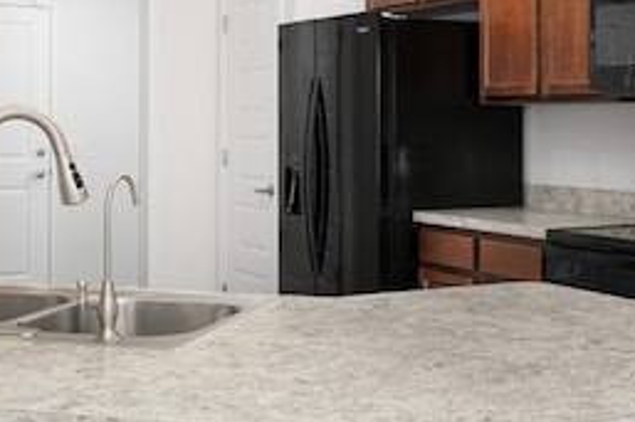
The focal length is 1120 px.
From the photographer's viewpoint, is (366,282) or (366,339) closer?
(366,339)

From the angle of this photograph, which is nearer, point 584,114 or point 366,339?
point 366,339

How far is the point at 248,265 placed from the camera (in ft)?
20.0

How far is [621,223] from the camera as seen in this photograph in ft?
13.7

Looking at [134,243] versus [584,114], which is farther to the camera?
[134,243]

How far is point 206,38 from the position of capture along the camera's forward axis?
6.39 m

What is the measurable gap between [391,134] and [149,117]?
2.11m

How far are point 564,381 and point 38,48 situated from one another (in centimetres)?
628

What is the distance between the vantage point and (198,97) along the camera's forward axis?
21.0ft

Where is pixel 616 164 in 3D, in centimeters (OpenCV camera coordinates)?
(118, -19, 441)

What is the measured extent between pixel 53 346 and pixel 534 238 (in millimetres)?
2579

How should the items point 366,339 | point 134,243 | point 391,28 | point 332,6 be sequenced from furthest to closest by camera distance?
1. point 134,243
2. point 332,6
3. point 391,28
4. point 366,339

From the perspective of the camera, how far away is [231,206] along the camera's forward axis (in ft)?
20.6

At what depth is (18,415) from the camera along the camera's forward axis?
1.35 m

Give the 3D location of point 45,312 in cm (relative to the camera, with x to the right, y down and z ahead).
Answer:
(-49, 18, 206)

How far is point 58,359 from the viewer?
1.63 m

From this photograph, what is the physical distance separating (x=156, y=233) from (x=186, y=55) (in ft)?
3.35

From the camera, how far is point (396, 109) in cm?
456

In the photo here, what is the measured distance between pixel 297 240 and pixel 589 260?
1.80 metres

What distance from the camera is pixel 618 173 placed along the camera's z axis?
4.40 m

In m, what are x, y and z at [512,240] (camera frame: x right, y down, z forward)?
(0.72, 0.11, 4.15)

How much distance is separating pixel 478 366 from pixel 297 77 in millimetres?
3686

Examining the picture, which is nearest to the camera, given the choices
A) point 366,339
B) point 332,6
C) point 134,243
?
point 366,339
